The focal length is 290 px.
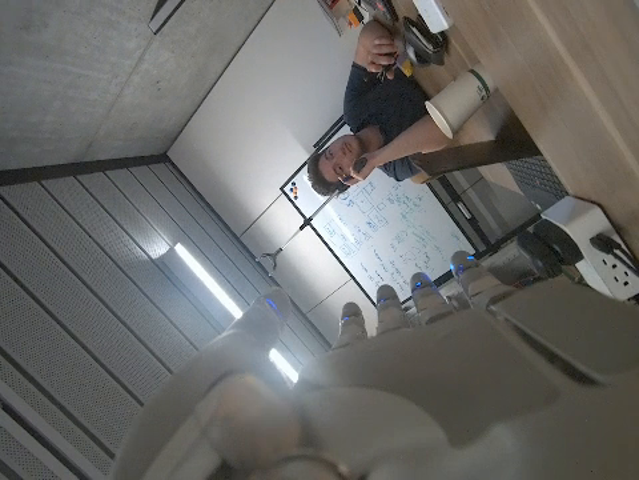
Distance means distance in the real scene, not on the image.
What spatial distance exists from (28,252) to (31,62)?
705mm

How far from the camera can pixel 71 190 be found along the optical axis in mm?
1578

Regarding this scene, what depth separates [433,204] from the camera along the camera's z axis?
2025 mm

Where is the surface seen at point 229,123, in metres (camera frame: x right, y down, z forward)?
(-0.727, -0.858, 2.399)

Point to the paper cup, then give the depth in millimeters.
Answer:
(453, 103), 591 millimeters

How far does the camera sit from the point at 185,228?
7.053 ft

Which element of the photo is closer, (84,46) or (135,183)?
(84,46)

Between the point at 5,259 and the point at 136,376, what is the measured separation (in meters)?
0.689

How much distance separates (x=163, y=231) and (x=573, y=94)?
210.5 centimetres

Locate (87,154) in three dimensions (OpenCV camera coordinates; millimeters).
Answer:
(-1382, -466, 1733)

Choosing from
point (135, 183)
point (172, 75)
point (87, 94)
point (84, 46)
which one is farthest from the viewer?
point (135, 183)

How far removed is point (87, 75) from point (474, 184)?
2.268 metres

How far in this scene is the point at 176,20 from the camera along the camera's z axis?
1483mm

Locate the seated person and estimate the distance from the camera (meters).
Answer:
(382, 114), 1.240 meters

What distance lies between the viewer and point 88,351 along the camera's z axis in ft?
4.029

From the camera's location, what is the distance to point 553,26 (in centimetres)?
28.6

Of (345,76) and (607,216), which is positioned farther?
(345,76)

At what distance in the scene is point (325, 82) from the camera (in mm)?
2171

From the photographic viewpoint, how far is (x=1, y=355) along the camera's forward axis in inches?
41.14
